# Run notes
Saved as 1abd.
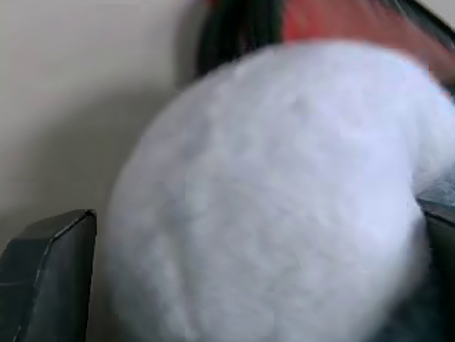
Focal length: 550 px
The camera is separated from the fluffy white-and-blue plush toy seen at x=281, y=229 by 7.6 centimetres.
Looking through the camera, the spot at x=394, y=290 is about 8.0 centimetres away.
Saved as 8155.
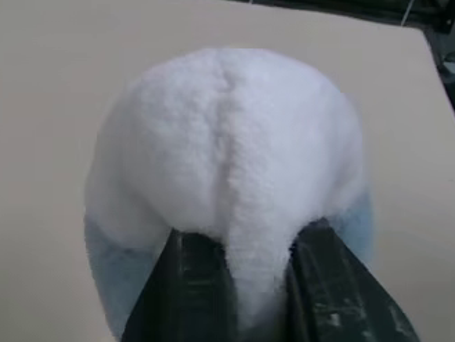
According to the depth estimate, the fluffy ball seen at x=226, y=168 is 7.5 centimetres from the camera.
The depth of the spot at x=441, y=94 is 47.1 centimetres.
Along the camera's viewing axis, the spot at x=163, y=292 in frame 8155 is 6.8 centimetres out.
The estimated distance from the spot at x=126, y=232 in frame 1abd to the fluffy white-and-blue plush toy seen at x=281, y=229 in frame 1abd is 2.4 centimetres.
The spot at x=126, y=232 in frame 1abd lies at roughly 8.4 centimetres from the camera.
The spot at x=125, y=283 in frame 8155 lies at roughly 10.0 centimetres from the camera.
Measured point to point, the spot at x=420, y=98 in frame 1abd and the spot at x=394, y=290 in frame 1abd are 4.1 centimetres apart.
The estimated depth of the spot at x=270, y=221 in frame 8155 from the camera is 7.2 centimetres.
